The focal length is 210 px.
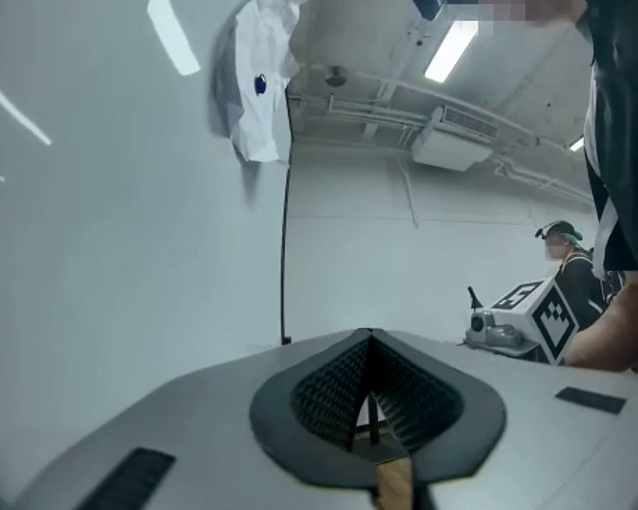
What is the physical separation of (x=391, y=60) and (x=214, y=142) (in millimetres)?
2083

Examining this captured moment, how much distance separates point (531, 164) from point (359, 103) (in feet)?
10.922

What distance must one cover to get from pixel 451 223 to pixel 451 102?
1.479 metres

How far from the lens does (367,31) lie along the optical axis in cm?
109.6

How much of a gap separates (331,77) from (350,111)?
64.4cm

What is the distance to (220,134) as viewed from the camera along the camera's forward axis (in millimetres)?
178

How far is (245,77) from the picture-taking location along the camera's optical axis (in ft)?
0.653

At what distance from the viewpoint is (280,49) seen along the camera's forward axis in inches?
10.59

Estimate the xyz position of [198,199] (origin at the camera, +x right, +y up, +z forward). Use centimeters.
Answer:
(-9.7, 4.1, 15.8)

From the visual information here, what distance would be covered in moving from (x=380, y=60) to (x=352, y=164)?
1167 mm

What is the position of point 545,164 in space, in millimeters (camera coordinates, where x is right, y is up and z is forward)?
(4252, 1639, 2325)

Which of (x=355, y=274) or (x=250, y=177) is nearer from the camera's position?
(x=250, y=177)

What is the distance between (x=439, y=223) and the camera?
223.8 cm

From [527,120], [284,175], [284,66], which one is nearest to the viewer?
[284,66]

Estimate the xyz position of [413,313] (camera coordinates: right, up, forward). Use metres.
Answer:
(0.923, -0.613, 1.960)

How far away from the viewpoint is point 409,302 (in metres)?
1.982

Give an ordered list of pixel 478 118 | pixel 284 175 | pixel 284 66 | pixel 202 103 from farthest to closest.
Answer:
1. pixel 478 118
2. pixel 284 175
3. pixel 284 66
4. pixel 202 103

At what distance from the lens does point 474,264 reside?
84.61 inches

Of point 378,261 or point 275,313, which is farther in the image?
point 378,261

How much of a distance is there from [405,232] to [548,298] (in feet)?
7.152

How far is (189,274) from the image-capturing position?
0.151 m

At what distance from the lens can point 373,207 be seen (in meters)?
2.201

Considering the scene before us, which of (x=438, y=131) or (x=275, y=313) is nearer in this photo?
(x=275, y=313)
